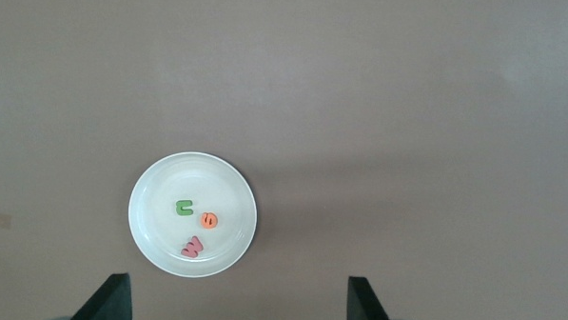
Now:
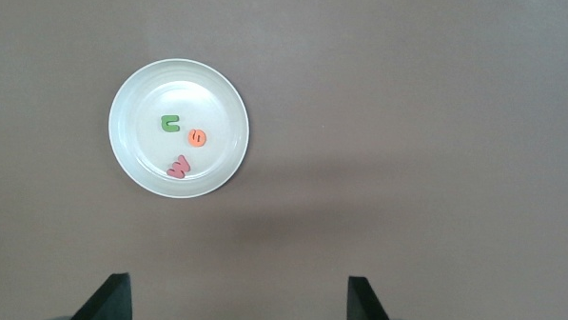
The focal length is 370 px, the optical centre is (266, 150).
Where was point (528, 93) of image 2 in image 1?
[515, 173]
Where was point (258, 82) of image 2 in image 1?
[264, 168]
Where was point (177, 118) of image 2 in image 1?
[190, 203]
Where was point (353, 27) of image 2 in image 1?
[350, 117]
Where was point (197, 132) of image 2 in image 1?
[209, 216]
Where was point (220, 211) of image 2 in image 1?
[231, 287]
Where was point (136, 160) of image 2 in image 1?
[153, 242]
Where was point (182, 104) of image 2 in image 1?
[195, 190]
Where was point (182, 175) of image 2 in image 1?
[195, 255]
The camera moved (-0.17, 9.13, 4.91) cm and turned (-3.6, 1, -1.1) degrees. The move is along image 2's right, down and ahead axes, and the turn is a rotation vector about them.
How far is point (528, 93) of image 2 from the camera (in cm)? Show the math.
In image 1: (515, 173)
Lens distortion: small
Corrected for the turn = (515, 173) rotated by (3.6, -1, 1.1) degrees = (505, 154)
Disparity in y = 154 − 93 = 61 px
Pixels from centre = 154 − 150 = 4 px
Depth = (focal length × move down − pixels from centre × move ahead) / disparity = (370 × 9.13 − 4 × 4.91) / 61 = (3378.1 − 19.64) / 61 = 3358.46 / 61 = 55.1 cm
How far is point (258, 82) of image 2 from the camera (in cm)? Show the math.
In image 1: (264, 168)
Lens distortion: small
Corrected for the turn = (264, 168) rotated by (3.6, -1, 1.1) degrees = (257, 145)
Disparity in y = 145 − 82 = 63 px
Pixels from centre = 145 − 150 = -5 px
Depth = (focal length × move down − pixels from centre × move ahead) / disparity = (370 × 9.13 − (-5) × 4.91) / 63 = (3378.1 − (-24.55)) / 63 = 3402.65 / 63 = 54.0 cm
